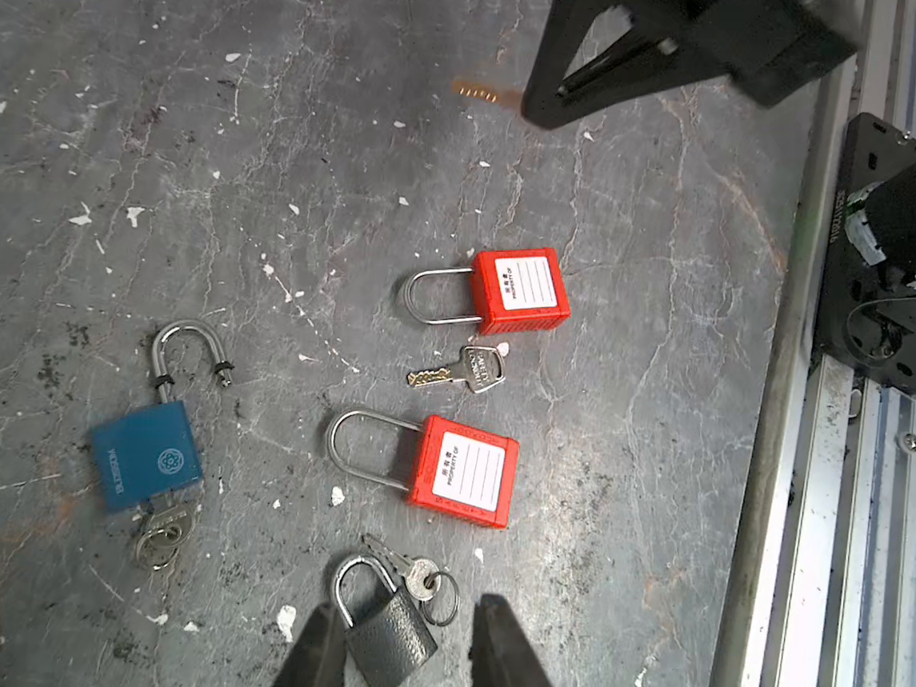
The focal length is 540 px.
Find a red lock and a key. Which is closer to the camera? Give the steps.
Red lock: pixel (466, 461), depth ≈ 24.6 cm
Key: pixel (477, 370), depth ≈ 28.2 cm
Compare the depths: 24.6 < 28.2
Closer: red lock
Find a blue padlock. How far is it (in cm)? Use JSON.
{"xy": [146, 447], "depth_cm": 22.8}
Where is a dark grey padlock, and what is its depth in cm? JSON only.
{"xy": [391, 644], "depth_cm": 22.3}
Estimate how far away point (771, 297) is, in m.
0.338
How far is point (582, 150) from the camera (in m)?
0.348
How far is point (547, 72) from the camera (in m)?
0.209
